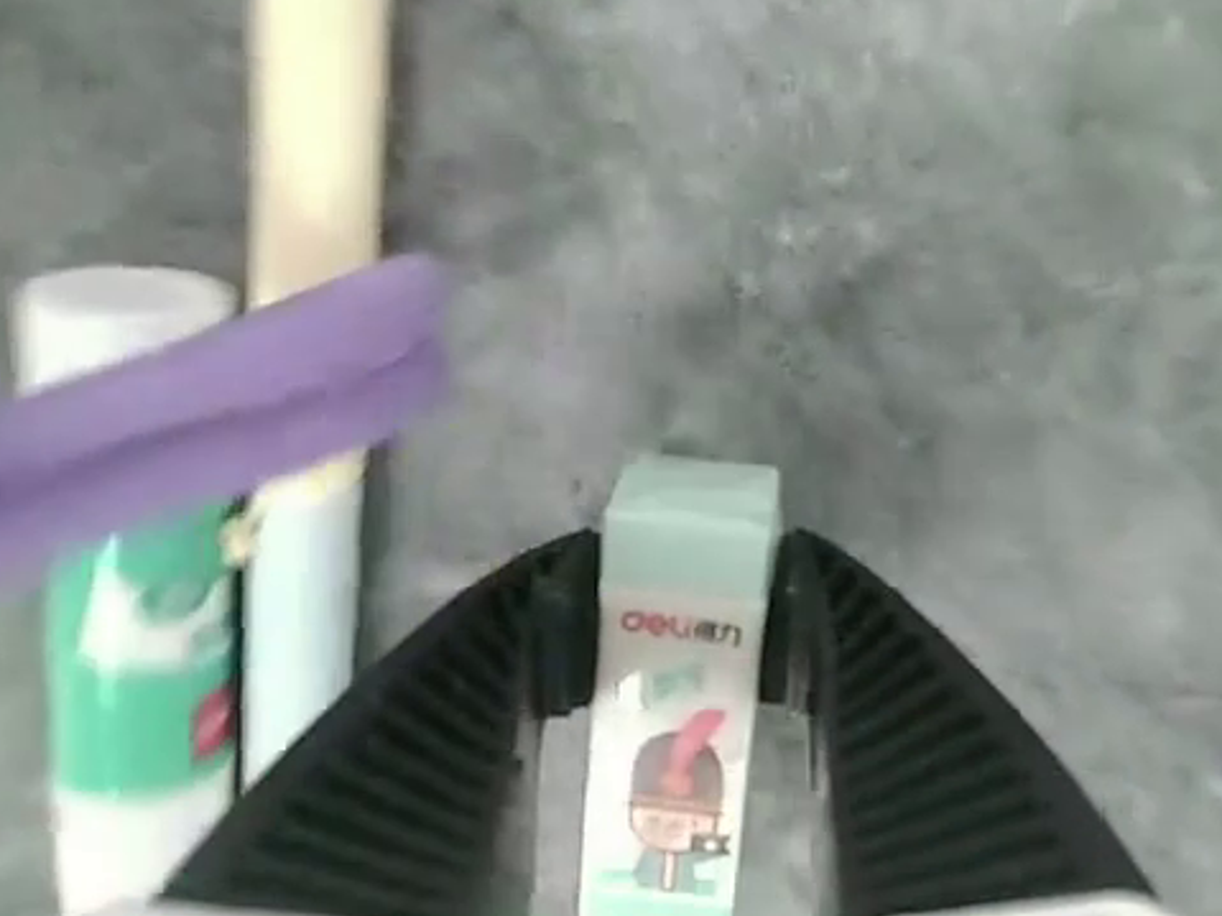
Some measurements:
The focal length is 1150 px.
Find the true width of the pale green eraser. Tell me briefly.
Maybe 1.8 cm.
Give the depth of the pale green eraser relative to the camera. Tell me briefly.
Maybe 11.8 cm.
